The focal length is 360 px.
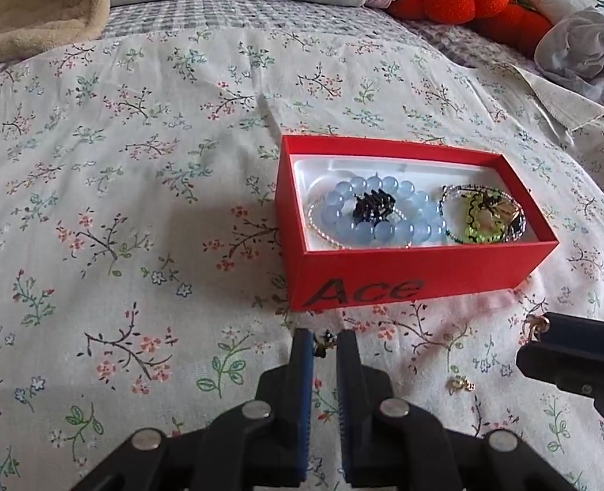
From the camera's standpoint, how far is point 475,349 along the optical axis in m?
0.193

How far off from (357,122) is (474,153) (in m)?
0.147

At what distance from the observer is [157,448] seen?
6.6 centimetres

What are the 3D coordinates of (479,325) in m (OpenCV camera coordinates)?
(0.113, 0.051, 0.202)

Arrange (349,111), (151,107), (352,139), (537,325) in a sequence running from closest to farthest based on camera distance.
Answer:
1. (537,325)
2. (352,139)
3. (151,107)
4. (349,111)

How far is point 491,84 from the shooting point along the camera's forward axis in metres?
0.476

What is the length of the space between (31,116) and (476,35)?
0.861 metres

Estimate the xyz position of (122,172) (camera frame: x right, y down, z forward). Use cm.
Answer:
(-14.8, -6.0, 26.2)

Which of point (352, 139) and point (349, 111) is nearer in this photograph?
point (352, 139)

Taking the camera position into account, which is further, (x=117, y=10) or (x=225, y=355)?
(x=117, y=10)

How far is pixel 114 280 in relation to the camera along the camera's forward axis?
19.7 cm

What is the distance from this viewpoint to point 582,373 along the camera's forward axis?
0.105m

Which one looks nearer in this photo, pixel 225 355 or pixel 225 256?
pixel 225 355

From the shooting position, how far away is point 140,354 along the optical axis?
173 millimetres

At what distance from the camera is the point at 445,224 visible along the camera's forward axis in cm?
20.5

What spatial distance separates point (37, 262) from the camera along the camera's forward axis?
0.196 meters

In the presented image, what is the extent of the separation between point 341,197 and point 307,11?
1.721 feet

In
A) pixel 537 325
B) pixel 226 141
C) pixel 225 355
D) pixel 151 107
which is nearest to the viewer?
pixel 537 325

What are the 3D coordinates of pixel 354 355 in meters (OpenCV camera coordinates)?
(0.015, 0.032, 0.101)

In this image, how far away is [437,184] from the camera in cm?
23.8

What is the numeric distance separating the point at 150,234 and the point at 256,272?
7.6 cm

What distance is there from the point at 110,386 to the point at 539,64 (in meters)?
0.855
